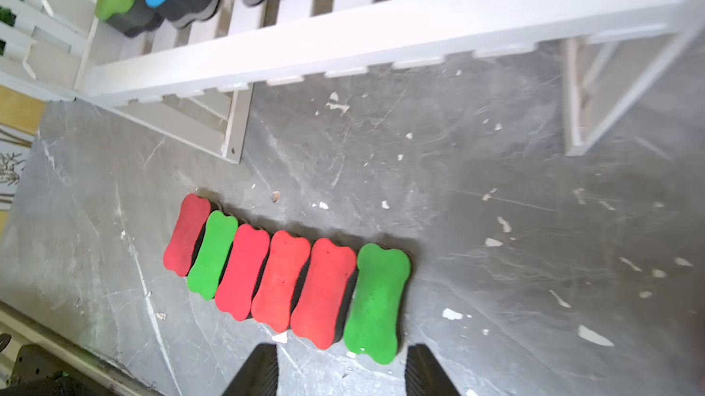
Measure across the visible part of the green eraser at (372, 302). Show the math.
Physical span ≈ 3.4 cm
Opposite edges: (352, 299), (400, 308)
Span in pixels = sqrt((400 - 352)^2 + (308 - 299)^2) = 49 px
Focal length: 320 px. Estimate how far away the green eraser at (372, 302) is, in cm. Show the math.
Depth = focal length * physical span / span in pixels = 320 * 3.4 / 49 = 22.2 cm
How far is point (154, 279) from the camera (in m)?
0.336
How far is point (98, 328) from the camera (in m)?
0.353
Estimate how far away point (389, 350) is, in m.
0.213
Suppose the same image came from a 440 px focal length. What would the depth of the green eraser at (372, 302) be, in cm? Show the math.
Depth = focal length * physical span / span in pixels = 440 * 3.4 / 49 = 30.5 cm
